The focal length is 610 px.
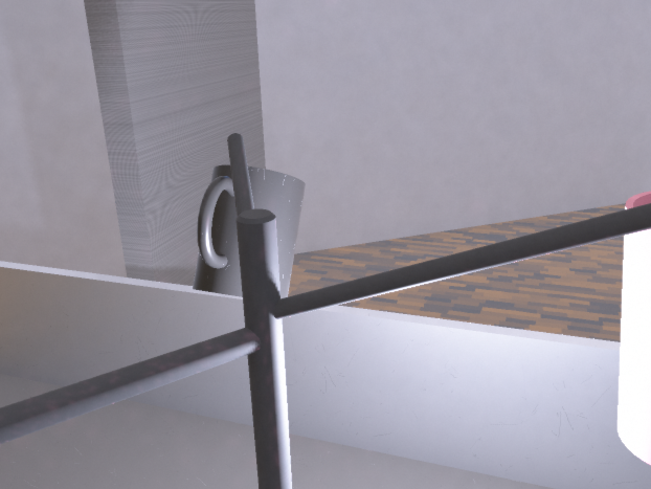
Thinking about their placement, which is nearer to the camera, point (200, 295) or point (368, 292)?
point (368, 292)

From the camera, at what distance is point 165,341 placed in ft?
3.094

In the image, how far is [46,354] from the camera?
1044 mm

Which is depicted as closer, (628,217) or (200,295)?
(628,217)

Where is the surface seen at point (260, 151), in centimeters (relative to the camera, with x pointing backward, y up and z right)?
(-159.7, 24.2, -17.0)

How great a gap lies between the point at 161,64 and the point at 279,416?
0.976 m

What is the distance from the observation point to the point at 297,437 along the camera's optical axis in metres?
0.917

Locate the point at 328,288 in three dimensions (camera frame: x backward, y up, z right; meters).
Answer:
(-0.294, -0.021, 0.001)

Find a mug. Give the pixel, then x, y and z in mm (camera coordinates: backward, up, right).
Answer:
(224, 235), at (-456, 7, -75)

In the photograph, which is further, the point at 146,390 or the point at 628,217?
the point at 146,390

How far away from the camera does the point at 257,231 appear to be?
288mm

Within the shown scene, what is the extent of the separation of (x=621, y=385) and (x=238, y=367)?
68.8cm

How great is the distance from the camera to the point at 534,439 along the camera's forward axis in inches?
31.12

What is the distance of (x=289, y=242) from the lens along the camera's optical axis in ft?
1.554

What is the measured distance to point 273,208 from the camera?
461 mm

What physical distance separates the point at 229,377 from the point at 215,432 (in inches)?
3.49

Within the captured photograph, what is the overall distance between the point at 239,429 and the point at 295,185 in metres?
0.576

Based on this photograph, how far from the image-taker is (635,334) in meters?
0.268
